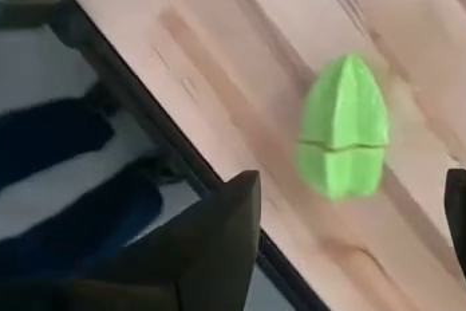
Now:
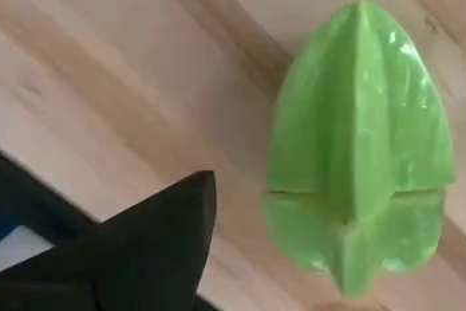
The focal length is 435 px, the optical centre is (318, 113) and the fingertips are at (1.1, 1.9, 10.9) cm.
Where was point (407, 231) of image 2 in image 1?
[362, 167]
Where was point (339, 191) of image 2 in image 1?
[328, 135]
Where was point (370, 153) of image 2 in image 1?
[343, 122]
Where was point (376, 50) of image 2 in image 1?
[352, 73]
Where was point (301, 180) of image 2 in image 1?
[313, 134]
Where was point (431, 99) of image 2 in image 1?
[377, 99]
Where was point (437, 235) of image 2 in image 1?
[378, 172]
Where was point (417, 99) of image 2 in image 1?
[370, 98]
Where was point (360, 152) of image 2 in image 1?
[338, 120]
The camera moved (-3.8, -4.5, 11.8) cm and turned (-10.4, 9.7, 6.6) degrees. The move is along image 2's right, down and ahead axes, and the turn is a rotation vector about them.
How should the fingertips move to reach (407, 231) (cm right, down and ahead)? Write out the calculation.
Match in image 1: (362, 167)
Lens distortion: small
With the camera's turn undone = (362, 167) rotated by (10.4, -9.7, -6.6) degrees = (289, 87)
Shift in y = 87 - 231 = -144 px
Pixels from centre = 87 - 113 = -26 px
Depth = (focal length * move down - pixels from centre * move ahead) / shift = (435 * (-4.5) - (-26) * 11.8) / (-144) = (-1957.5 - (-306.8)) / (-144) = -1650.7 / (-144) = 11.5 cm
Right of the camera = (x - centre x) * depth / focal length = (407 - 318) * 11.5 / 435 = 2.4 cm
Down from the camera = (y - centre y) * depth / focal length = (231 - 113) * 11.5 / 435 = 3.1 cm
Offset = (right, down, depth) - fingertips = (2.4, 3.1, 11.5) - (1.1, 1.9, 10.9) = (1.3, 1.2, 0.6) cm
Between the fingers? maybe
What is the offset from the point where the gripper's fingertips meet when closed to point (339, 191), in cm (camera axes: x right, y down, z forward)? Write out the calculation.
Match in image 1: (328, 135)
Lens distortion: small
With the camera's turn undone = (328, 135) rotated by (10.4, -9.7, -6.6) degrees = (252, 58)
Shift in y = 58 - 191 = -133 px
Pixels from centre = 58 - 113 = -55 px
Depth = (focal length * move down - pixels from centre * move ahead) / shift = (435 * (-4.5) - (-55) * 11.8) / (-133) = (-1957.5 - (-649)) / (-133) = -1308.5 / (-133) = 9.8 cm
Right of the camera = (x - centre x) * depth / focal length = (339 - 318) * 9.8 / 435 = 0.5 cm
Down from the camera = (y - centre y) * depth / focal length = (191 - 113) * 9.8 / 435 = 1.8 cm
Offset = (right, down, depth) - fingertips = (0.5, 1.8, 9.8) - (1.1, 1.9, 10.9) = (-0.6, -0.1, -1.1) cm
Between the fingers? yes
